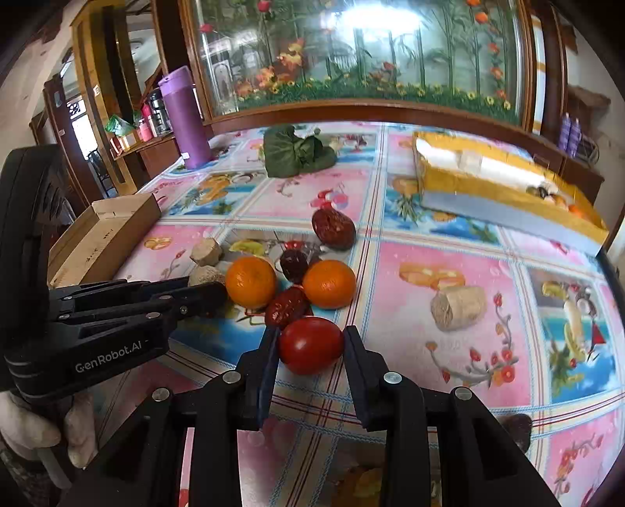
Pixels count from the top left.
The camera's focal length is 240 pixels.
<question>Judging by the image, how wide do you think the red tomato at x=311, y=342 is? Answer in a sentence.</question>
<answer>The real-world width of the red tomato at x=311, y=342 is close to 1.2 in.</answer>
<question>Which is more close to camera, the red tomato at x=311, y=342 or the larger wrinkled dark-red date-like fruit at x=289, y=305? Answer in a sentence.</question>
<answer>From the camera's viewpoint, the closer of the red tomato at x=311, y=342 and the larger wrinkled dark-red date-like fruit at x=289, y=305 is the red tomato.</answer>
